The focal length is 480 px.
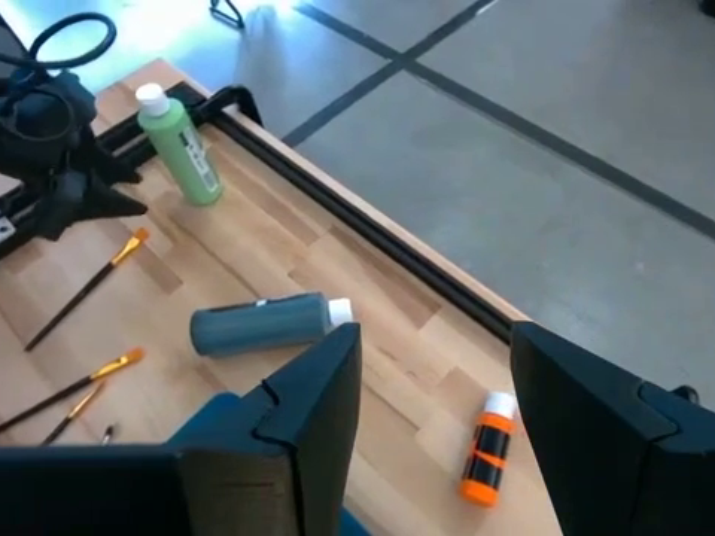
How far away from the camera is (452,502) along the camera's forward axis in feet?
1.433

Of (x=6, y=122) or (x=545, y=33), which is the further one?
(x=545, y=33)

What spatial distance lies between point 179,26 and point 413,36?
1.136 meters

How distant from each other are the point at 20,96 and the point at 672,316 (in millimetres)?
1583

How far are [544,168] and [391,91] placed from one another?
0.718 m

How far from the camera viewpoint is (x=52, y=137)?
454mm

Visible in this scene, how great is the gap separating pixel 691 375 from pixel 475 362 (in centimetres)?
115.1

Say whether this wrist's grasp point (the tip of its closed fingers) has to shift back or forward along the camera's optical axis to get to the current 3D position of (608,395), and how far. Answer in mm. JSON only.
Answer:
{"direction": "back", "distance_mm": 39}

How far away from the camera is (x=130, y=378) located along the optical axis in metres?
0.534

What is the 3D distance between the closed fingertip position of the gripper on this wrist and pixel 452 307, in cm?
43.7

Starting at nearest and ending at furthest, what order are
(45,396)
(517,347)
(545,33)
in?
(517,347)
(45,396)
(545,33)

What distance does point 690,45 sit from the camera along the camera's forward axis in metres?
1.996

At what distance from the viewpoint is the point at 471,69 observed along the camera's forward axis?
2.037 meters

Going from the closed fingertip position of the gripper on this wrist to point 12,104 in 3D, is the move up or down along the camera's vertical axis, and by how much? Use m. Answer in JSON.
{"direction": "up", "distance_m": 0.155}

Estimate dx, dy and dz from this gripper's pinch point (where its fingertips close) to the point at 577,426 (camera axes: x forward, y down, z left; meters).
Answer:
(-0.033, 0.008, -0.015)

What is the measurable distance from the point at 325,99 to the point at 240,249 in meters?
1.570

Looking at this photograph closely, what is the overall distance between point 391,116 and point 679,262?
3.835 ft

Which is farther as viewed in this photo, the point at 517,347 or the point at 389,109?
the point at 389,109

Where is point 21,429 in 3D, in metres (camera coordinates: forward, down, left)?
(0.519, 0.163, 0.337)

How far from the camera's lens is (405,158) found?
5.912ft

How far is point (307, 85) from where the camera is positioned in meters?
2.080

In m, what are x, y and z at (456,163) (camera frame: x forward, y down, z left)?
(1.772, -0.390, -0.369)

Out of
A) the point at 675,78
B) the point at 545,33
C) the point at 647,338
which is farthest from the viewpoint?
the point at 545,33

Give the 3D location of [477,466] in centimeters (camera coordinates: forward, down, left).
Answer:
(42.1, 17.6, -10.6)

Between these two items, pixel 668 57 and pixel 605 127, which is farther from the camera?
pixel 668 57

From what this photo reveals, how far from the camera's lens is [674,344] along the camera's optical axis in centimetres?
133.3

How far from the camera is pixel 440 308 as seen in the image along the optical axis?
1.760ft
